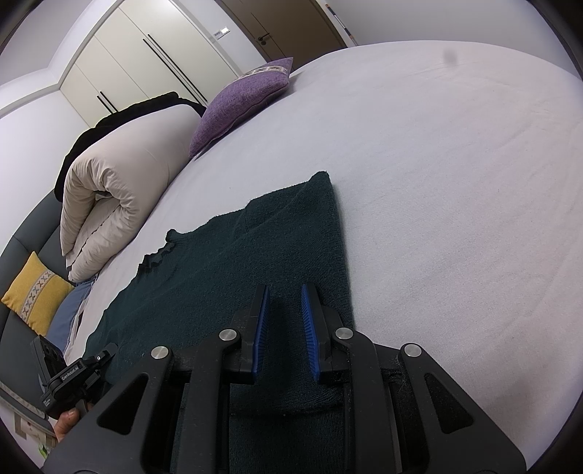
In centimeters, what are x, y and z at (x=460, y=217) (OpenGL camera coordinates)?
(9.6, 1.1, -9.5)

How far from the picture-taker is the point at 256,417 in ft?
0.293

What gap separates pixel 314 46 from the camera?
1816mm

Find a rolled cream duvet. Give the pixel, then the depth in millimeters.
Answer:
(120, 182), 514 millimeters

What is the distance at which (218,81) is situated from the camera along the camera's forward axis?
1.793 metres

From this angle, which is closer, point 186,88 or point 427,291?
point 427,291

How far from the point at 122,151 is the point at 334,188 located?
72.8 cm

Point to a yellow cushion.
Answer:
(36, 292)

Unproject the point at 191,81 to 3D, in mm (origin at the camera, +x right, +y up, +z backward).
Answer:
(-964, 1591, -1745)

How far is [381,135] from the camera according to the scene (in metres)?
0.175

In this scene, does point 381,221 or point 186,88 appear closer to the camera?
point 381,221

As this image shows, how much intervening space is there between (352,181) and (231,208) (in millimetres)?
155

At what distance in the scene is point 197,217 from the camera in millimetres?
320

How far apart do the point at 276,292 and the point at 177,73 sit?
253.1 centimetres

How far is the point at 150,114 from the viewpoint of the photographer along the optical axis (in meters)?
0.769

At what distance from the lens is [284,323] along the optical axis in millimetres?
123

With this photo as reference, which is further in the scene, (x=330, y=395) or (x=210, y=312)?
(x=210, y=312)

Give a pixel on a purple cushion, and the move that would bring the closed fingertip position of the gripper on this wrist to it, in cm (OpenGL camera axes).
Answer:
(241, 102), offset (-14.0, 45.4, -47.0)

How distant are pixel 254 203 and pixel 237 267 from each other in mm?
68

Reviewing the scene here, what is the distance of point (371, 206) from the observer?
0.143 m

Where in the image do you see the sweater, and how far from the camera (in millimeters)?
(255,248), 179 millimeters
